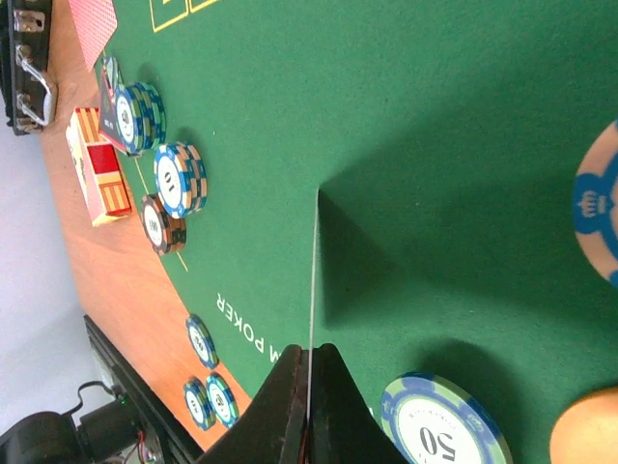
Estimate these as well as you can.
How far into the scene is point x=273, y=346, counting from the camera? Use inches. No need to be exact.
approx. 7 inches
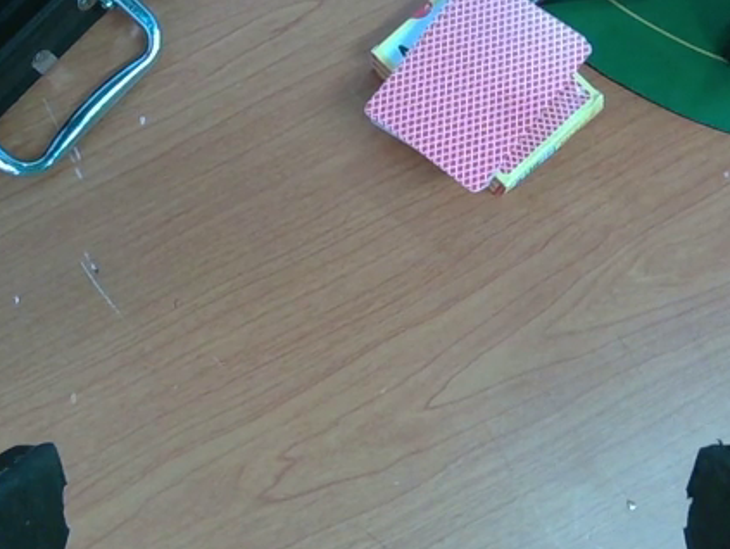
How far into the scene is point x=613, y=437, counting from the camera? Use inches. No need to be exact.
approx. 12 inches
